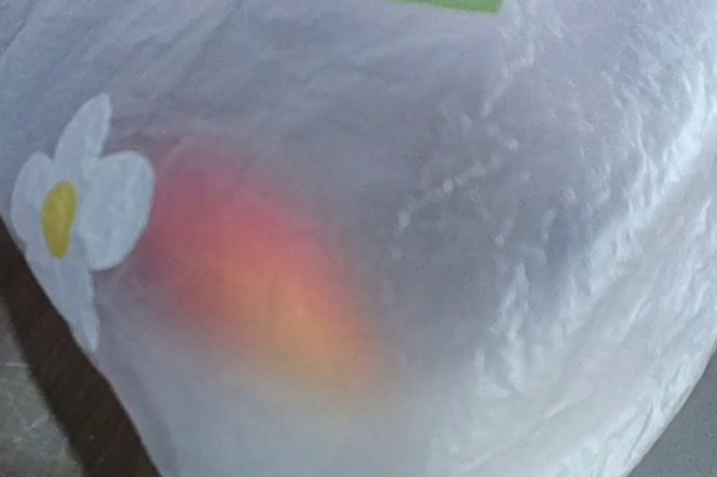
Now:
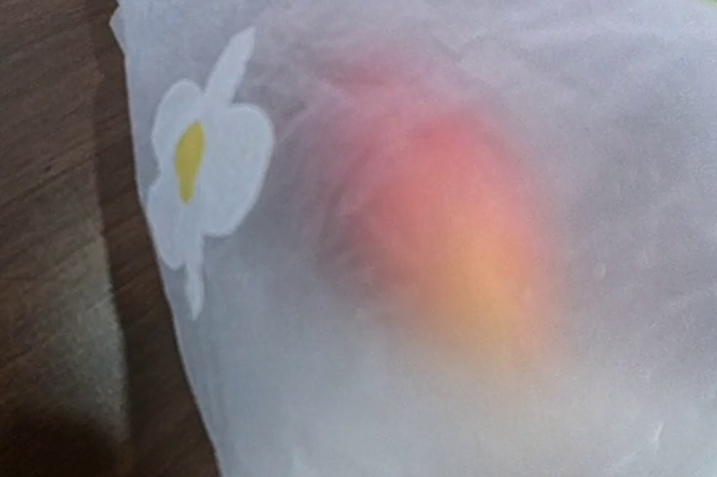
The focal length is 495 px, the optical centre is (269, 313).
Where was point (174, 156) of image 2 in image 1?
moved
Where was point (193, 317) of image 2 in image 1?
moved
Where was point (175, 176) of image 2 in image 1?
moved
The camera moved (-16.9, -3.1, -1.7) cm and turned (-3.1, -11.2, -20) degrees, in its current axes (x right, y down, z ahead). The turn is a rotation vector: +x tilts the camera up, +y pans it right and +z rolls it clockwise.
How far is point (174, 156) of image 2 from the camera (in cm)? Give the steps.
Same point in image 1: it moved, so can't triangulate
Depth ~ 13.0 cm
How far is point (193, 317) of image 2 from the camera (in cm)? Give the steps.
Same point in image 1: it moved, so can't triangulate
Depth ~ 12.6 cm
